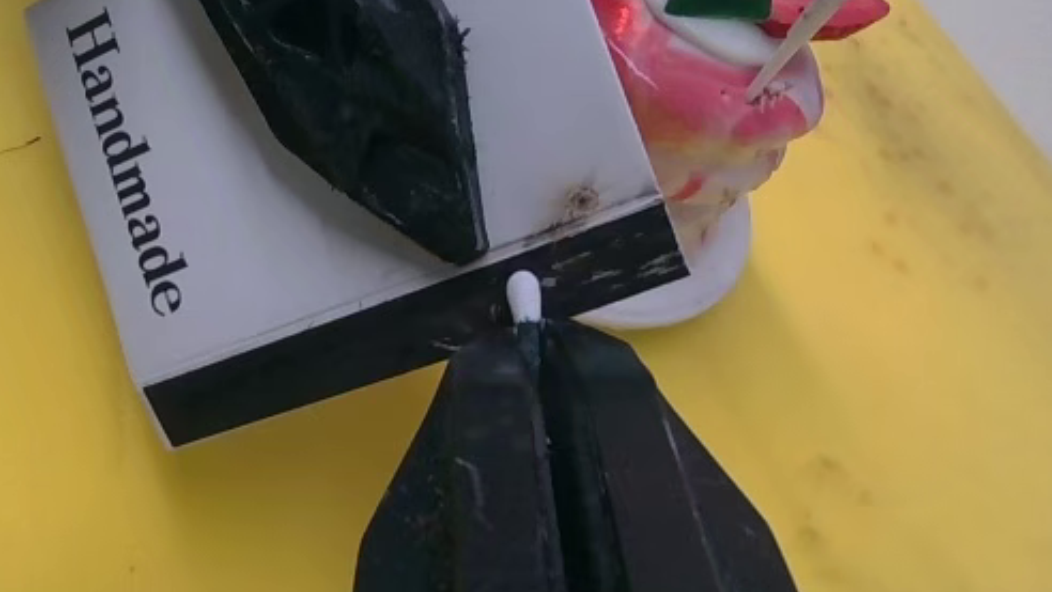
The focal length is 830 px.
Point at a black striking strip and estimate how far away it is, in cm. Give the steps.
Position in the image: (415, 330)
Opposite edges: (159, 419), (674, 239)
Apparent size = sqrt((674 - 159)**2 + (419 - 239)**2) = 546 px
Actual size ~ 8.3 cm
Distance from the camera = focal length * actual size / apparent size = 830 * 8.3 / 546 = 12.6 cm
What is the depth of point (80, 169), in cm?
13.4
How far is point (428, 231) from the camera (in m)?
0.113
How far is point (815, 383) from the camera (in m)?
0.254
